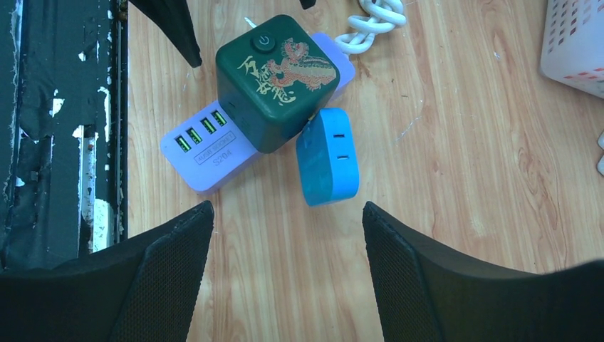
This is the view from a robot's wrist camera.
Question: How much reach is still needed along the approach axis to get level with the dark green cube plug? Use a full sentence.
Answer: Depth-wise, along the approach, the dark green cube plug lies in front of the fingers by 6.7 centimetres.

Question: Where is the dark green cube plug left-right relative to the gripper fingers, and how far? Use a full sentence.
Answer: To line the gripper up with the dark green cube plug, it needs to move 0.6 centimetres left.

Question: Depth estimate for the purple power strip at pixel (208, 162), please. Use a full sentence.
Answer: The purple power strip at pixel (208, 162) lies at roughly 21.4 centimetres from the camera.

Question: Find the left/right offset of the purple power strip at pixel (208, 162) relative to the tips of the gripper. Use a full sentence.
Answer: The TCP must translate sideways to align with the purple power strip at pixel (208, 162), by 5.8 centimetres left.

